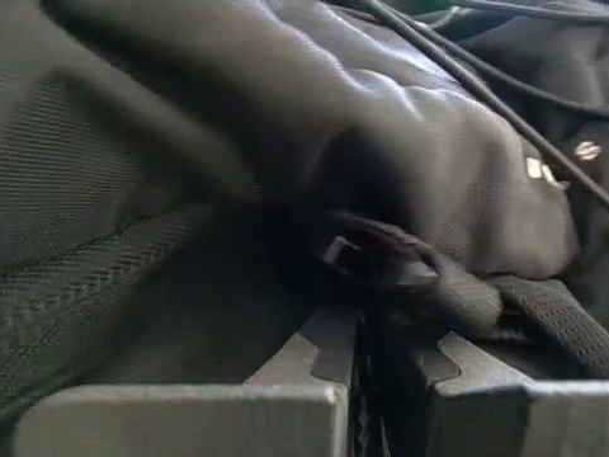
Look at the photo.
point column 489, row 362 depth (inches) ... 2.4
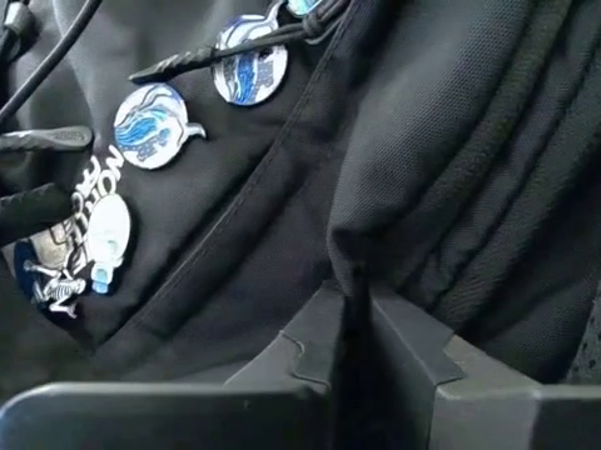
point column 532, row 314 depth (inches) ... 3.7
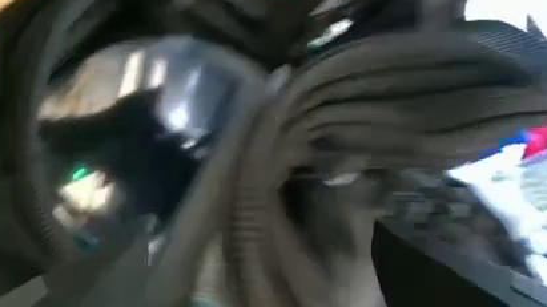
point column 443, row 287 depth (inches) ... 3.2
